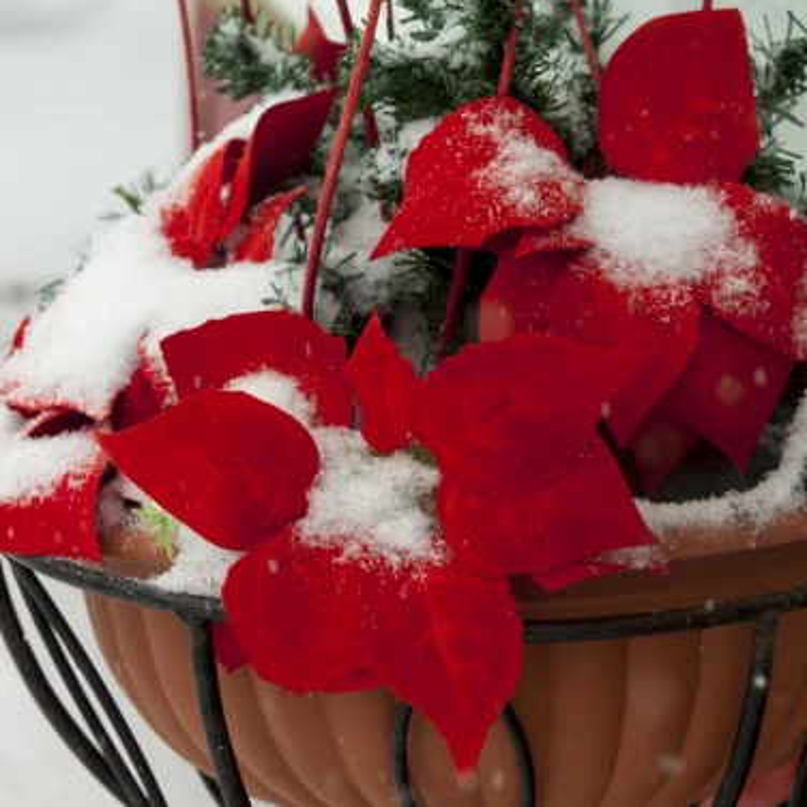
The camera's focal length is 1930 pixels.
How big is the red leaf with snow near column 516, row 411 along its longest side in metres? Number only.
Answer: 0.080
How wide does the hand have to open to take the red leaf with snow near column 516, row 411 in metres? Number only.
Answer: 0.052
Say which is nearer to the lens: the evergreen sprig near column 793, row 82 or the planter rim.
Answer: planter rim
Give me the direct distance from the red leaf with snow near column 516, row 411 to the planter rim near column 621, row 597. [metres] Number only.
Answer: 0.088
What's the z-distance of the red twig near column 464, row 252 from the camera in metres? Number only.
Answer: 0.734
